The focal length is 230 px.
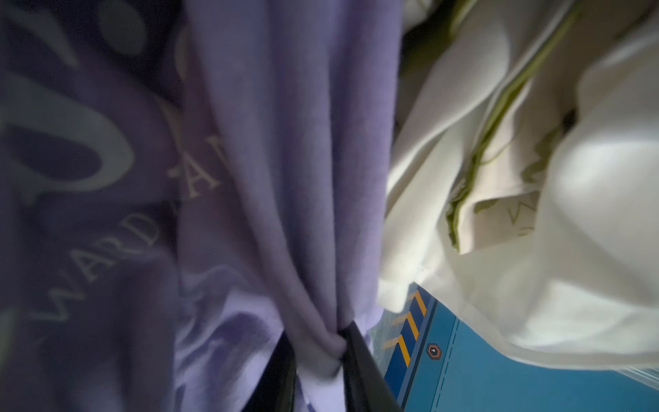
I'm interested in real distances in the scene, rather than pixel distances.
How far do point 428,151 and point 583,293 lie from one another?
53 mm

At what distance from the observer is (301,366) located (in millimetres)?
72

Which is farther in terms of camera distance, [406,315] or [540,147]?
[406,315]

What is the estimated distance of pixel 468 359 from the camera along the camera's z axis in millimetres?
725

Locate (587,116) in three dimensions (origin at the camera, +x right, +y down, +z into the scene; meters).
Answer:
(0.056, -0.017, 0.048)

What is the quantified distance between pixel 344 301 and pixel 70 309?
0.07 meters

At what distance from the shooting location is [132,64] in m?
0.05

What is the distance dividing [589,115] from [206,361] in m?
0.14

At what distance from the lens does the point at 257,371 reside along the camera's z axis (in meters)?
0.10

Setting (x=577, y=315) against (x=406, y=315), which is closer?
(x=577, y=315)

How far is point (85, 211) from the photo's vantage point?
5.0 cm

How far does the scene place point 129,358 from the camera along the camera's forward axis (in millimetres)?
63

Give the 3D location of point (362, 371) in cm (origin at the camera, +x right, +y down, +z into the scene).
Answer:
(1.2, 4.6, 6.7)

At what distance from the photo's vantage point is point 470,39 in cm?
5.2

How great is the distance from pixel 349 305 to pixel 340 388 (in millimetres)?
32

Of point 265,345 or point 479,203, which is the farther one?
point 265,345

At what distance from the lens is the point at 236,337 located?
0.10m

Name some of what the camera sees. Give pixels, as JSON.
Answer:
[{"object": "purple T-shirt", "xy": [285, 178]}]
